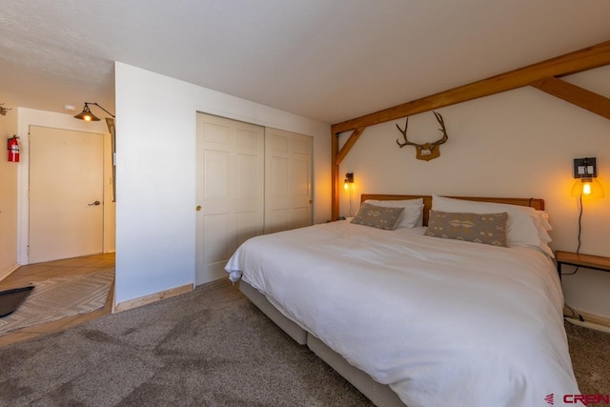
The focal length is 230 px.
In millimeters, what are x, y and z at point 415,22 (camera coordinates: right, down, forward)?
(826, -1358, 1695)

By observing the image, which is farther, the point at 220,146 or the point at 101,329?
the point at 220,146

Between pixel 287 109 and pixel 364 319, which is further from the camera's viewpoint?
pixel 287 109

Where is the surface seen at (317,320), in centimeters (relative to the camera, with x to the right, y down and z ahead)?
(8, 71, 138)

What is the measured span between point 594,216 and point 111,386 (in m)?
4.05

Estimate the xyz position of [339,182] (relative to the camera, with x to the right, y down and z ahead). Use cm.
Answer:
(68, -41, 443)

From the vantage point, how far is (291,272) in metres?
1.62

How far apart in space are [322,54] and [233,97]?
1476 millimetres

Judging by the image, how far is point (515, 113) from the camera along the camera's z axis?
8.09 ft

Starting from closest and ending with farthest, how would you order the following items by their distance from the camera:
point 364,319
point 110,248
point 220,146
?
point 364,319 < point 220,146 < point 110,248

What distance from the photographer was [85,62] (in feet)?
7.17

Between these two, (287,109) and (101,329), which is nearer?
(101,329)

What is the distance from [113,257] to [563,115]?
6.34 meters

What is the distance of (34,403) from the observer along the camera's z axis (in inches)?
49.5

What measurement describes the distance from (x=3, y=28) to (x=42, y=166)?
2653 millimetres

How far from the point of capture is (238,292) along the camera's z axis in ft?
8.79

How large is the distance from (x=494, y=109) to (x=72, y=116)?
20.1 ft

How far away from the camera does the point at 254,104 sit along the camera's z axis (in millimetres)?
3264

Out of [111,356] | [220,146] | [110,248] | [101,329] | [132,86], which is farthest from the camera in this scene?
[110,248]

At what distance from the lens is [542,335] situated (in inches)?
33.6

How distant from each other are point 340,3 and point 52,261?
5.28 m

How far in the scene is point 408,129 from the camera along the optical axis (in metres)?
3.35

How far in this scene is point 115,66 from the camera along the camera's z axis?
221 centimetres
